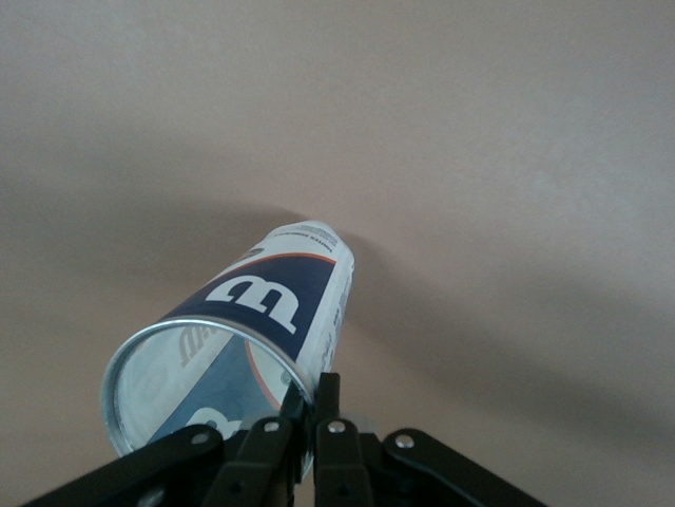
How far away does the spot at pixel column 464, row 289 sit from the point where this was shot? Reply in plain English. It's about 38.1cm away.
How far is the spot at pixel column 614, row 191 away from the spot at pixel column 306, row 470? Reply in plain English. I get 35.9cm.
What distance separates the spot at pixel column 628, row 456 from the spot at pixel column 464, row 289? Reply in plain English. Estimated: 25.7cm.
